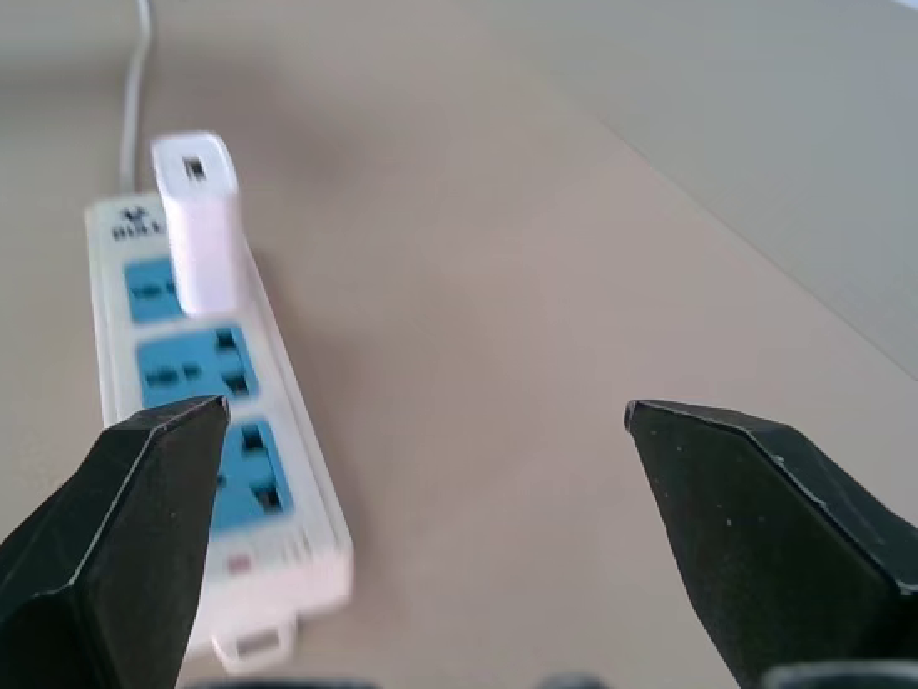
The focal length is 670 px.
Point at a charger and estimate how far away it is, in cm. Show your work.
Position in the image: (201, 219)
Edge pixels: (188, 133), (222, 314)
Span in the image = sqrt((222 - 188)**2 + (314 - 133)**2) = 184 px
True span ~ 5.8 cm
Depth = focal length * true span / span in the image = 670 * 5.8 / 184 = 21.1 cm
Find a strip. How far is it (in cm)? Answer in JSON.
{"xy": [280, 559], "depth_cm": 16.7}
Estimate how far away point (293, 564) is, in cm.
16.7
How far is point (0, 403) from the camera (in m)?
0.25
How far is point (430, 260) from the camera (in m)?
0.32
